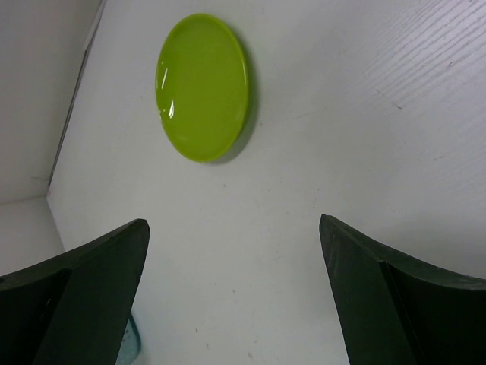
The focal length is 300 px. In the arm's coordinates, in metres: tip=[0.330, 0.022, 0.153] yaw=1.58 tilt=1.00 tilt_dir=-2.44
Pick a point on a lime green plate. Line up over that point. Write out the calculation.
Lime green plate: pixel (201, 77)
Going straight down, the gripper lands at: (349, 188)
Offset right in the picture: about -0.164 m
Offset up in the picture: about 0.104 m
Picture right, in the arm's axes = (cos(yaw), sin(yaw)) = (cos(1.58), sin(1.58)) = (-0.009, 1.000)
Picture up, in the arm's axes = (-sin(yaw), cos(yaw)) = (-1.000, -0.009)
Move = offset right * picture right + offset up * picture up = -0.164 * (-0.009, 1.000) + 0.104 * (-1.000, -0.009) = (-0.103, -0.165) m
Goal = tip + move = (0.330, 0.022) + (-0.103, -0.165) = (0.227, -0.143) m
Distance to move = sqrt((-0.103)^2 + (-0.165)^2) = 0.195 m
Lined up before moving (within 0.02 m)? 0.195 >= 0.02, so no
